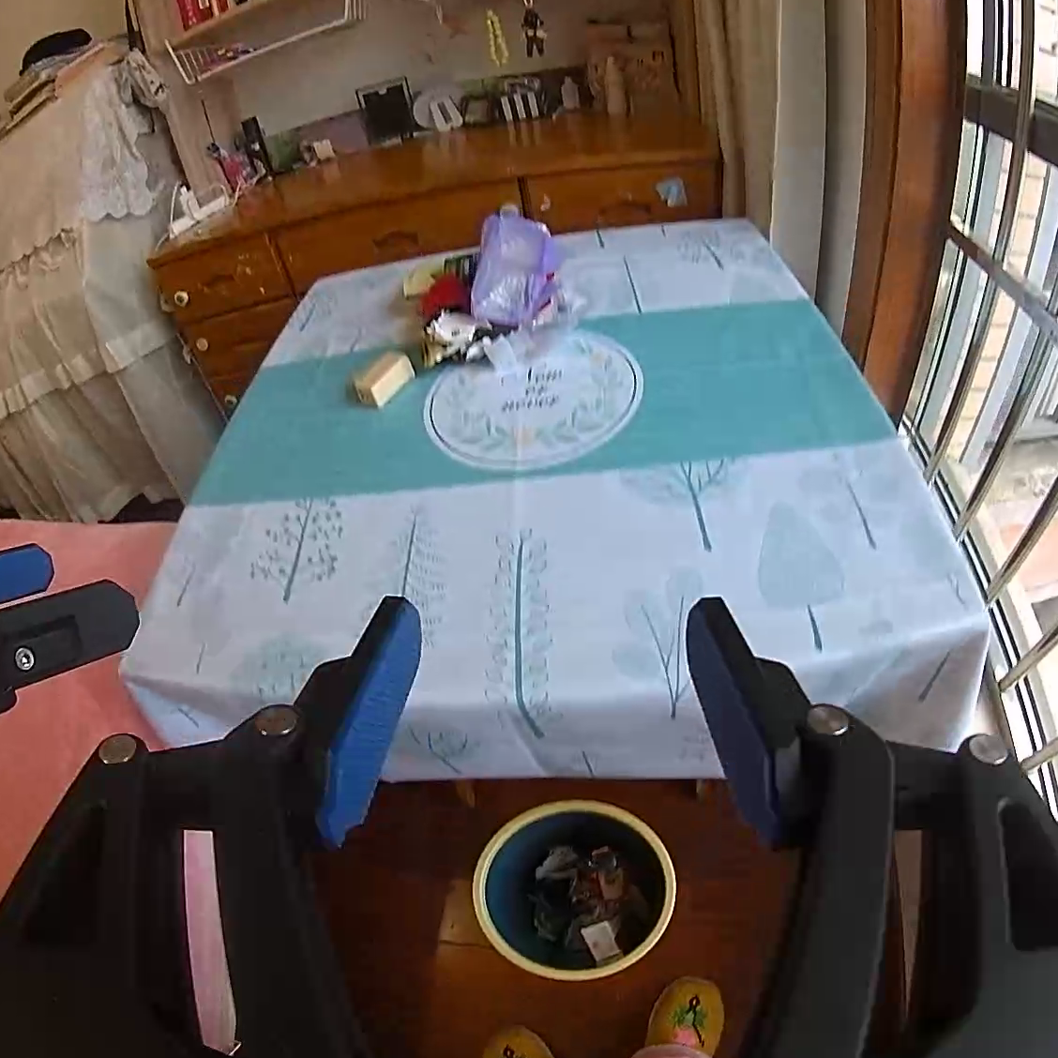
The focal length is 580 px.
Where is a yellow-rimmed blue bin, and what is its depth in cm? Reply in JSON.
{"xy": [576, 889], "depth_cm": 63.8}
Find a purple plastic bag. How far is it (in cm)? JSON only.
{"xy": [516, 271], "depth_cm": 54.6}
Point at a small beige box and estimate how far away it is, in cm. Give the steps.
Location: (383, 379)
Endpoints: (358, 400), (409, 358)
Size in the image = sqrt((409 - 358)^2 + (400 - 358)^2) = 66 px
Actual size: about 6.9 cm
Depth = focal length * actual size / size in the image = 580 * 6.9 / 66 = 60.6 cm
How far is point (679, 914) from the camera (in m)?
0.686
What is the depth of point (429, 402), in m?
0.570
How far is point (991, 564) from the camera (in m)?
0.674
